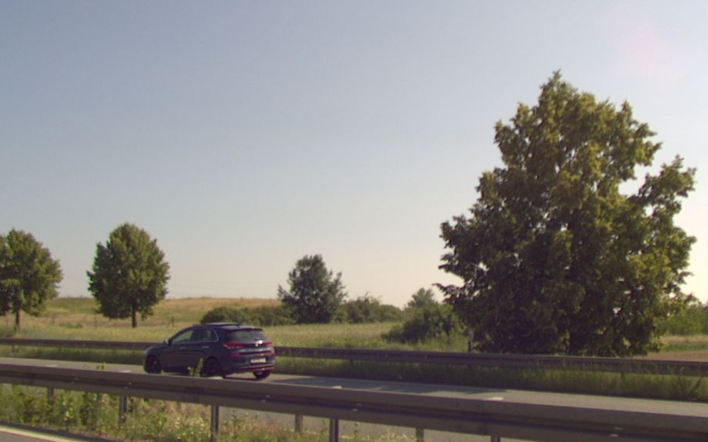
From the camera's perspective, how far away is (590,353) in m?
20.8

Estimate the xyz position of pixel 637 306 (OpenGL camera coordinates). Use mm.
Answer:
(7409, -2183, -21260)

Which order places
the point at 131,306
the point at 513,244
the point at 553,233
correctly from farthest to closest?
the point at 131,306, the point at 513,244, the point at 553,233

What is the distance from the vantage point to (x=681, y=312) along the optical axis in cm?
2062

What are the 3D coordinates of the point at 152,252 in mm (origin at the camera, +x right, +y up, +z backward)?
(-16938, -2637, -70226)

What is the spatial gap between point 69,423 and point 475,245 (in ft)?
45.4

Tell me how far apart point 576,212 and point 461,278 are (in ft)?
12.0

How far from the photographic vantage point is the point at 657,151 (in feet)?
77.4

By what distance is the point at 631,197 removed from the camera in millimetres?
21588

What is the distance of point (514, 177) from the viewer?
21.1 metres

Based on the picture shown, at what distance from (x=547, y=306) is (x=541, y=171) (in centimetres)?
361

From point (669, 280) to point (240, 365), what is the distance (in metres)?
11.0

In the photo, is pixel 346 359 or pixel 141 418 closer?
pixel 141 418

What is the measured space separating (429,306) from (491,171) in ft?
98.0

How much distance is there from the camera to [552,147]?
21484 millimetres

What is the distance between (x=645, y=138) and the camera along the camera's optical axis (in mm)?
22402

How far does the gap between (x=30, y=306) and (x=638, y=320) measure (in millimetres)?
48181

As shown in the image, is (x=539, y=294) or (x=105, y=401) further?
(x=539, y=294)

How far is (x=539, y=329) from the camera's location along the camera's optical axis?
20.5m

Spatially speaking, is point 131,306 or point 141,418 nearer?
point 141,418

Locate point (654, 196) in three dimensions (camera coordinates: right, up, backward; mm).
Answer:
(7831, 626, -21437)

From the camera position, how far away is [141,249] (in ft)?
225

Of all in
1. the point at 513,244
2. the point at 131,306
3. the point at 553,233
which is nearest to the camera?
the point at 553,233
